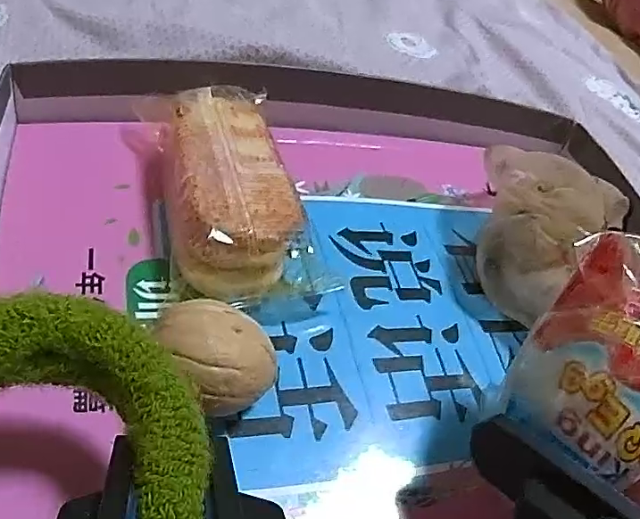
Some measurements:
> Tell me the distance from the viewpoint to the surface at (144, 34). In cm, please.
26.5
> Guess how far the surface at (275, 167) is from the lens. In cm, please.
18.7
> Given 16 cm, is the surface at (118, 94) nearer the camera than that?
no
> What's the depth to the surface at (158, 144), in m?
0.214
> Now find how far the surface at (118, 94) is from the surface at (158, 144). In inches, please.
1.2
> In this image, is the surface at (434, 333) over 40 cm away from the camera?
no
